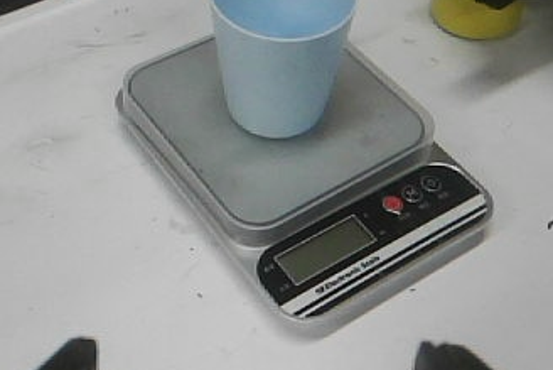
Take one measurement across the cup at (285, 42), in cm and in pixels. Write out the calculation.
Physical span ~ 6.4 cm
Opposite edges: (216, 42), (344, 42)
Span in the image = 344 - 216 = 128 px
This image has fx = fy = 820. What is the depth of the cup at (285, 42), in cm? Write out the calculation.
Depth = focal length * physical span / span in the image = 820 * 6.4 / 128 = 41.0 cm
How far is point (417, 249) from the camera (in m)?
0.45
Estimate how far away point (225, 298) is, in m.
0.44
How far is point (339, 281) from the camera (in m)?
0.43
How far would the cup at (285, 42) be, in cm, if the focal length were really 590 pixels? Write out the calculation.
Depth = focal length * physical span / span in the image = 590 * 6.4 / 128 = 29.5 cm
